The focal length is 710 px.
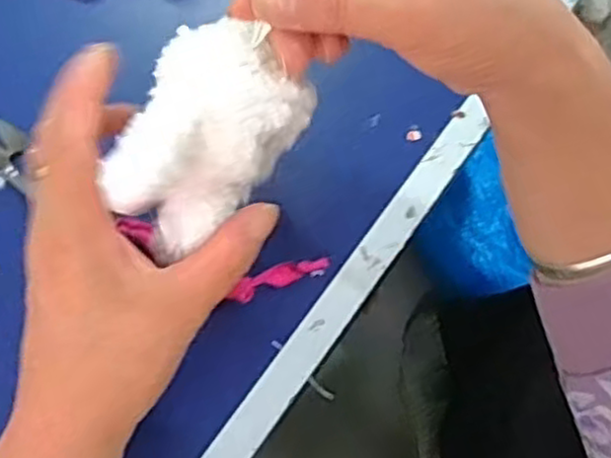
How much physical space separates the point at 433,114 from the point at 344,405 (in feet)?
1.823

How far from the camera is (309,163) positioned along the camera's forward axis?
1.337ft

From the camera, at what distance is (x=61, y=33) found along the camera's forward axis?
0.438m

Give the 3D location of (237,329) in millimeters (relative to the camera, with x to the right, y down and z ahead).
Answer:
(-34, 48, 367)

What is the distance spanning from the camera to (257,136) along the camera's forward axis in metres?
0.270

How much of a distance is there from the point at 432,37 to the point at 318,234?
0.586ft

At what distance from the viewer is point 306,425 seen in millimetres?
882

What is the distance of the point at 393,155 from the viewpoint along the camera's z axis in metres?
0.410

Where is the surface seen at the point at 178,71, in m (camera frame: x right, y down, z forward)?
(-0.051, -0.063, 0.275)

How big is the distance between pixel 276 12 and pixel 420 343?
67.9cm

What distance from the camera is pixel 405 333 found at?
88.6 cm

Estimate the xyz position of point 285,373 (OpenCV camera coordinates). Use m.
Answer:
(-0.010, 0.069, 0.366)

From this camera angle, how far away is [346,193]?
0.410m

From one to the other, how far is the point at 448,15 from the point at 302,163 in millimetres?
176

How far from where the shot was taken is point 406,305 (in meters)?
0.883

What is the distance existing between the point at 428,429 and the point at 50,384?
53.9cm

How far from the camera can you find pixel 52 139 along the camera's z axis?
28.3 centimetres

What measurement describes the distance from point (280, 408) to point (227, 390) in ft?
0.090
